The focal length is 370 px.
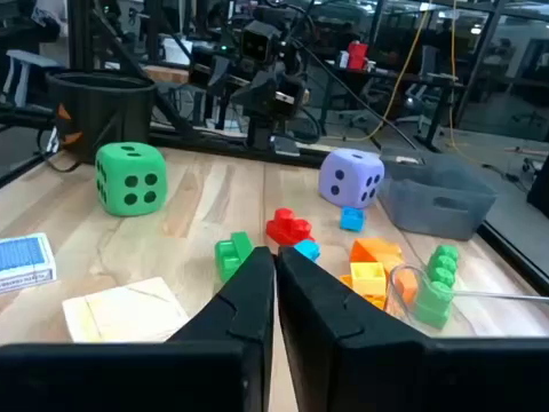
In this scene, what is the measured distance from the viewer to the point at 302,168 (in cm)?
77.3

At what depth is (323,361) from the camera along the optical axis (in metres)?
0.068

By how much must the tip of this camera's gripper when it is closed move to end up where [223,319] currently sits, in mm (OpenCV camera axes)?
(-11, 2, -46)

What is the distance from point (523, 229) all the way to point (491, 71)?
2783 millimetres

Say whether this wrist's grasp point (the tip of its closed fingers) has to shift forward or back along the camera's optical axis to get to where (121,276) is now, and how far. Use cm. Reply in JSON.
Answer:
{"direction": "forward", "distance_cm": 27.3}

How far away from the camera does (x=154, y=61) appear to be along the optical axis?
1691mm

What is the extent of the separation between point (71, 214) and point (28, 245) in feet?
0.337

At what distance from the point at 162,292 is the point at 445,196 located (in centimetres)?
41.0

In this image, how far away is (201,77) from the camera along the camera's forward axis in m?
0.580

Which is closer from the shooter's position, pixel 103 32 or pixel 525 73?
pixel 103 32

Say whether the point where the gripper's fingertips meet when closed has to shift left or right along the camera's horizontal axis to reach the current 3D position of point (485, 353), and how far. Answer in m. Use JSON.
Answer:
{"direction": "right", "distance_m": 0.018}

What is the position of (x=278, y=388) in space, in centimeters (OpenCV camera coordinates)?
(0.3, 14.9, 30.5)

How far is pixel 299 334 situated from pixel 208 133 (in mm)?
767

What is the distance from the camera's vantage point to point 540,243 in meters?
2.586

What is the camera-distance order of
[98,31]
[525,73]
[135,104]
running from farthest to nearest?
[525,73] → [98,31] → [135,104]

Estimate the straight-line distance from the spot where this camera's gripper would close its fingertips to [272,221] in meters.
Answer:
0.395

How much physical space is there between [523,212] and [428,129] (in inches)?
65.29

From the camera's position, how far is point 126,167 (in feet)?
1.492

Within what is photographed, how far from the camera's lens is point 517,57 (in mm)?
4627

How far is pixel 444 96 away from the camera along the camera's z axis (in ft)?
13.839

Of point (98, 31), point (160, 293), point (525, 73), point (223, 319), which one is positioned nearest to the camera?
point (223, 319)

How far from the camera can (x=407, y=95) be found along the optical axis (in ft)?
13.744

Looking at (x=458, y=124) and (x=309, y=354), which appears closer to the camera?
(x=309, y=354)

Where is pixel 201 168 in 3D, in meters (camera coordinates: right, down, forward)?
(-0.136, -0.069, 0.684)

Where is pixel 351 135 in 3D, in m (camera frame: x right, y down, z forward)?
(0.781, -0.724, 3.886)

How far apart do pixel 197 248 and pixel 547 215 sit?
11.239 ft

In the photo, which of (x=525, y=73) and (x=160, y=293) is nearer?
(x=160, y=293)
